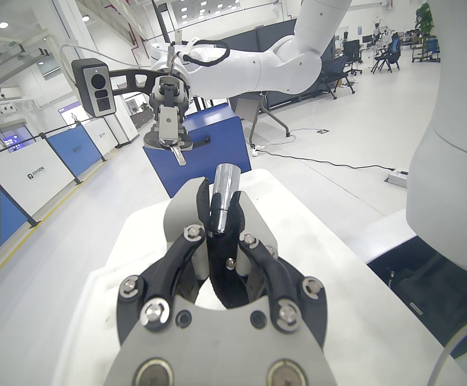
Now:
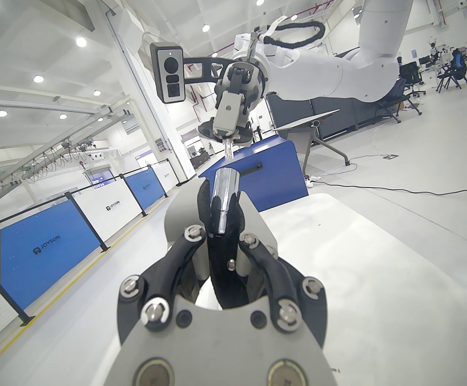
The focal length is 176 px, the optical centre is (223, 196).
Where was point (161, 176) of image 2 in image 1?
[94, 135]
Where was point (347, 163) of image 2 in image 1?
[287, 135]
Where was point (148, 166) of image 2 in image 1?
[77, 122]
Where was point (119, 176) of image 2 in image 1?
[39, 136]
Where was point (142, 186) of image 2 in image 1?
[71, 148]
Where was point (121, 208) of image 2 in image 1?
[47, 176]
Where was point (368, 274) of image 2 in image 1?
[288, 240]
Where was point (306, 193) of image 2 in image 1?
[249, 165]
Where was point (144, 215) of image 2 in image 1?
[78, 182]
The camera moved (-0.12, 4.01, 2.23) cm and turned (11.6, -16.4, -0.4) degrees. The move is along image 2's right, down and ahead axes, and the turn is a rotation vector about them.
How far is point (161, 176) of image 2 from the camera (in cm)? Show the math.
Match in image 1: (94, 135)
Lens distortion: small
With the camera's turn undone = (94, 135) rotated by (-11.6, 16.4, 0.4) degrees = (163, 178)
Parallax in x = 163 - 161 = 2 px, too small to triangulate
Depth: about 572.5 cm
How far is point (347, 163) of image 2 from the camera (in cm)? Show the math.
Match in image 1: (287, 135)
Lens distortion: small
With the camera's turn undone = (287, 135) rotated by (-11.6, 16.4, 0.4) degrees = (348, 167)
Parallax in y = 167 - 163 = 4 px, too small to triangulate
Depth: about 225.7 cm
